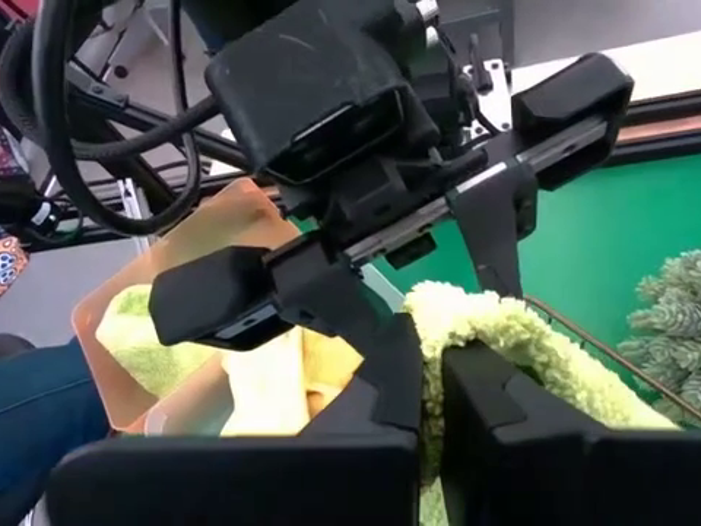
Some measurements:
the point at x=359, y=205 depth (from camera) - 15.9 centimeters
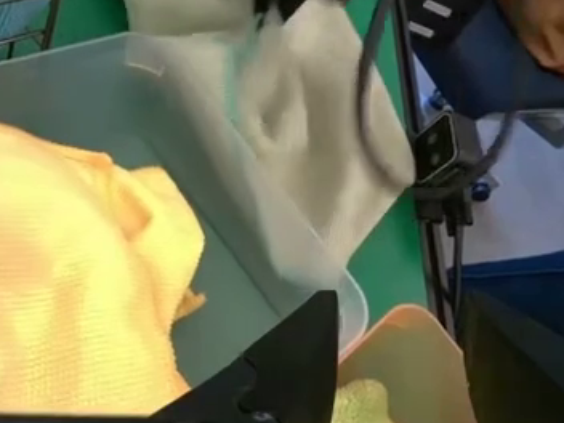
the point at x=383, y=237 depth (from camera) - 36.4 centimeters
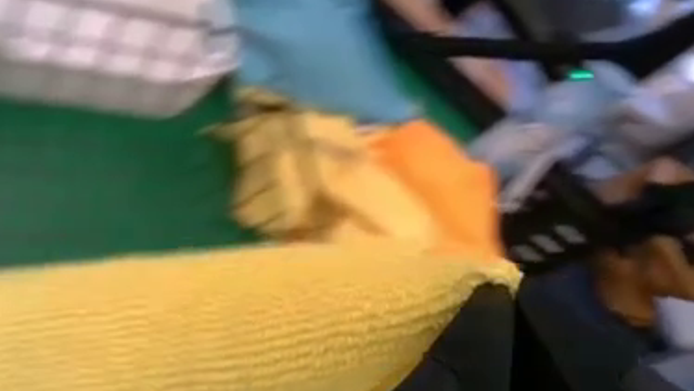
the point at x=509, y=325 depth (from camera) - 8.2 centimeters
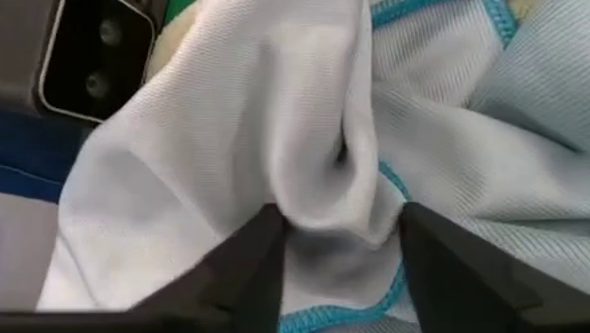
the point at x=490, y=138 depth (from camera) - 11.9 centimeters
